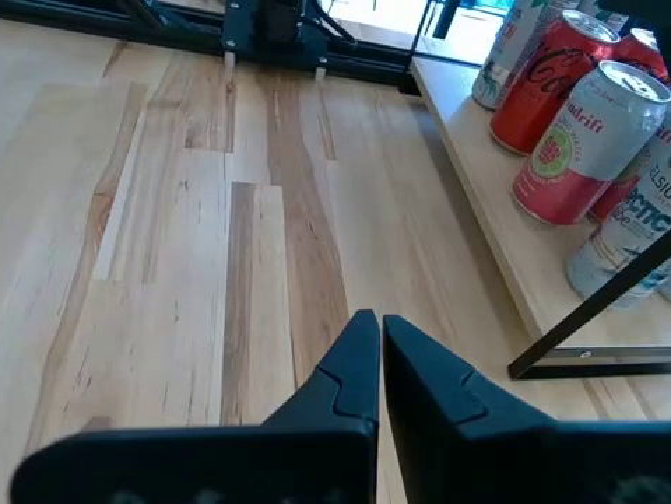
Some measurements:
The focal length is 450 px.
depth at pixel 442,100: 496 millimeters
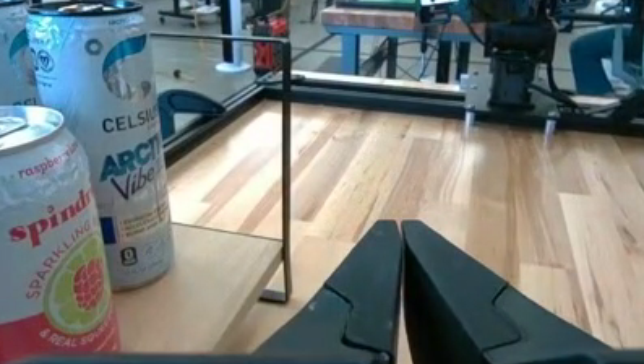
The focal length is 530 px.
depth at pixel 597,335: 340 millimeters
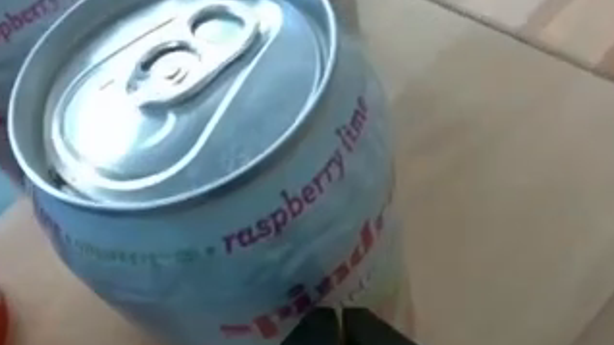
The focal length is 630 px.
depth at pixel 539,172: 217 millimeters
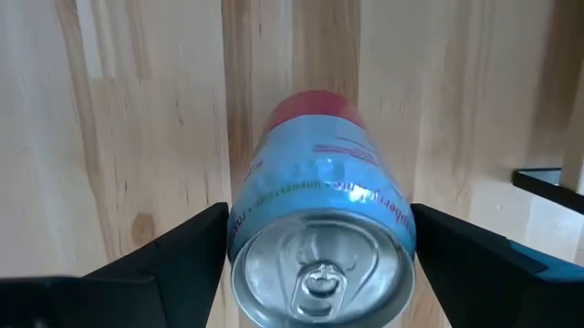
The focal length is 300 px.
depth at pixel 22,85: 189 millimeters
